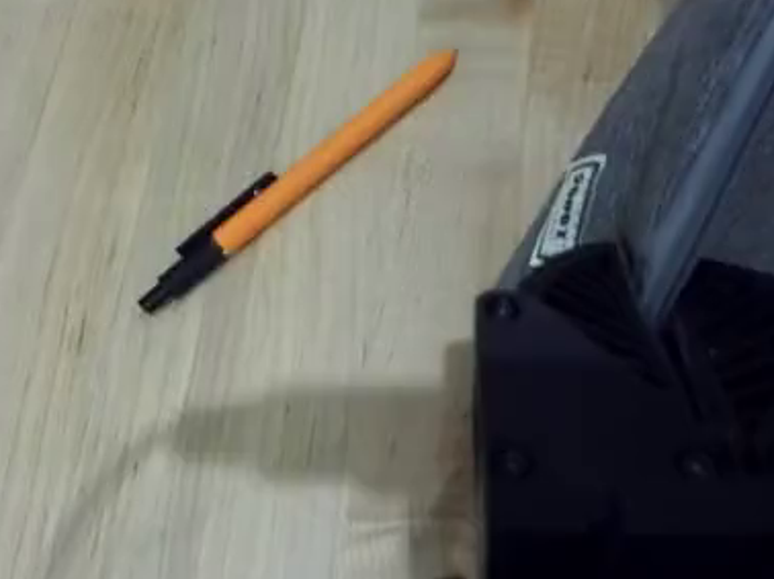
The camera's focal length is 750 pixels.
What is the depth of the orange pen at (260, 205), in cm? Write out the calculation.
Actual span ≈ 14.4 cm
Edges: (140, 305), (447, 51)
Span in pixels = √((447 - 140)² + (305 - 51)²) = 398 px
Distance from the camera = focal length · actual span / span in pixels = 750 · 14.4 / 398 = 27.1 cm
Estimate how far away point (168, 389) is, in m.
0.254
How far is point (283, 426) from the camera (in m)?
0.251
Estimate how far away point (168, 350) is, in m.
0.258
